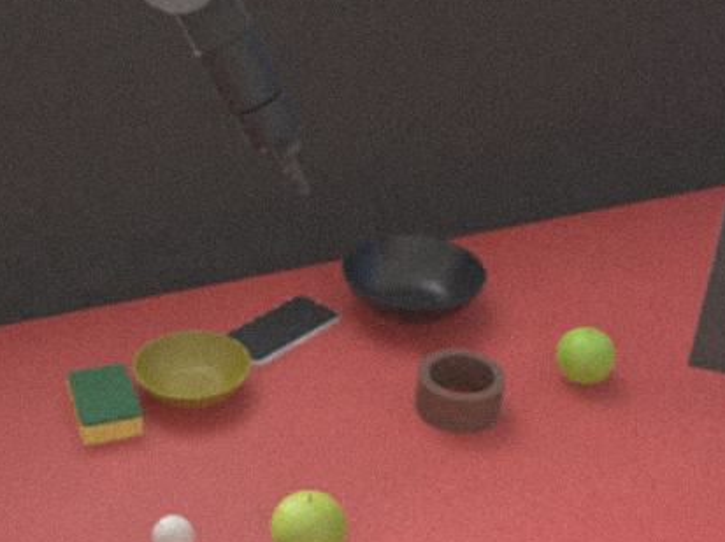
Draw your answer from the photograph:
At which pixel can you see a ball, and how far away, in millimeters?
(172, 537), 1108 millimeters

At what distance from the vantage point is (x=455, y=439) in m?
1.313

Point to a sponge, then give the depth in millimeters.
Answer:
(104, 404), 1282 millimeters

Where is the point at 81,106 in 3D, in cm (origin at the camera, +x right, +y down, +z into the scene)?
(-36.0, -21.1, 150.0)

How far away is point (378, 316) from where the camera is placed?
4.999 ft

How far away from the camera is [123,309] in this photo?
1.505m

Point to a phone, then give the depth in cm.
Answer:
(283, 328), 147.2 cm

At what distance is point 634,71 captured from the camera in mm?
1886

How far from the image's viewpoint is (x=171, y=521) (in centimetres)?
111.7

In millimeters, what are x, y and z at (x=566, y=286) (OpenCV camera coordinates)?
(281, 22, 1615)

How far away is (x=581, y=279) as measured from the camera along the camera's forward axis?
5.362 feet

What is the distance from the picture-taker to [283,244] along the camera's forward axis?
1746 mm

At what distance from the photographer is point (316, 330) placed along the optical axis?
1.475 m
